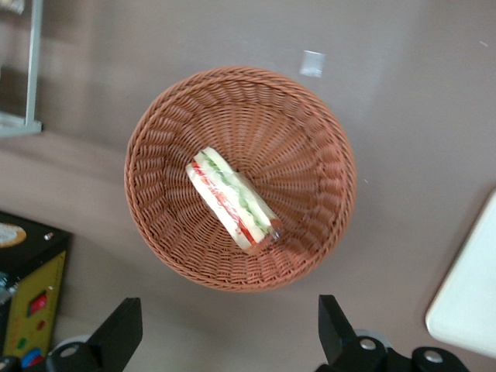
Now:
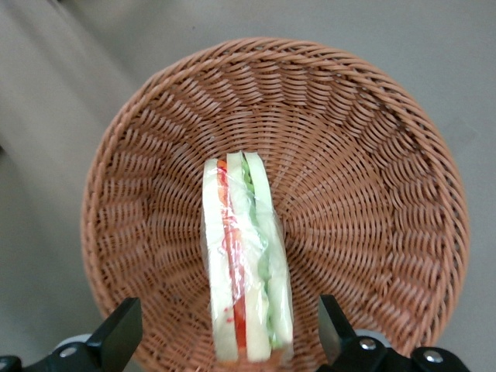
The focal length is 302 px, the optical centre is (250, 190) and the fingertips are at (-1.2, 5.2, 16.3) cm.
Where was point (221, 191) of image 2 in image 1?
[202, 178]
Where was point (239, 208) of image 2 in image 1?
[216, 181]
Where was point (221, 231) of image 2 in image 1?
[214, 198]
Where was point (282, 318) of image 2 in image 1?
[262, 218]
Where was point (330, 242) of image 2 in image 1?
[283, 180]
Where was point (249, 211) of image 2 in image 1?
[221, 179]
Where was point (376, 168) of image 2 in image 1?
[298, 127]
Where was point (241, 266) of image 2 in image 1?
[232, 207]
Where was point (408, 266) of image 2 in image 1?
[329, 184]
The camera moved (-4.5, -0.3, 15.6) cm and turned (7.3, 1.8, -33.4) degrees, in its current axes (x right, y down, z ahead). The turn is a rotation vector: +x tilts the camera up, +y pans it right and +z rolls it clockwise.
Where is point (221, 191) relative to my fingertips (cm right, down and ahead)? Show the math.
In image 1: (202, 178)
Lens distortion: small
With the camera's turn undone = (202, 178) rotated by (-7.3, -1.8, 33.4) degrees = (197, 187)
Parallax in x = 197 - 221 = -24 px
Pixels from centre = 197 - 250 = -53 px
Depth = (focal length × move right - pixels from centre × move ahead) / parallax = (302 × (-4.5) - (-53) × 15.6) / (-24) = (-1359 - (-826.8)) / (-24) = -532.2 / (-24) = 22.2 cm
Right of the camera = (x - centre x) × depth / focal length = (221 - 250) × 22.2 / 302 = -2.1 cm
Down from the camera = (y - centre y) × depth / focal length = (191 - 190) × 22.2 / 302 = 0.1 cm
From the fingertips = (right, down, depth) - fingertips = (-2.1, 0.1, 22.2) - (-1.2, 5.2, 16.3) = (-0.9, -5.1, 5.9) cm
Between the fingers? no
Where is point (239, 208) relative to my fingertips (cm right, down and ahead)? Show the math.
In image 1: (216, 181)
Lens distortion: small
With the camera's turn undone = (216, 181) rotated by (-7.3, -1.8, 33.4) degrees = (207, 197)
Parallax in x = 207 - 239 = -32 px
Pixels from centre = 207 - 250 = -43 px
Depth = (focal length × move right - pixels from centre × move ahead) / parallax = (302 × (-4.5) - (-43) × 15.6) / (-32) = (-1359 - (-670.8)) / (-32) = -688.2 / (-32) = 21.5 cm
Right of the camera = (x - centre x) × depth / focal length = (239 - 250) × 21.5 / 302 = -0.8 cm
Down from the camera = (y - centre y) × depth / focal length = (208 - 190) × 21.5 / 302 = 1.3 cm
From the fingertips = (right, down, depth) - fingertips = (-0.8, 1.3, 21.5) - (-1.2, 5.2, 16.3) = (0.4, -3.9, 5.2) cm
Between the fingers? no
